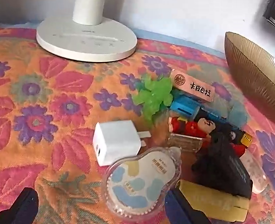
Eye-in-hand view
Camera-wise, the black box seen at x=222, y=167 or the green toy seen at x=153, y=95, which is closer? black box
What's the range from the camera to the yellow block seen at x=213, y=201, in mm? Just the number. 142
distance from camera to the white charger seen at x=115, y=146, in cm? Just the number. 14
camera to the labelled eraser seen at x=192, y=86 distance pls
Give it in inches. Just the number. 9
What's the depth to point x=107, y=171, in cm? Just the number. 13
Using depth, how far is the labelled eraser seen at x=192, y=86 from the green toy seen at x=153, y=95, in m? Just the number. 0.05
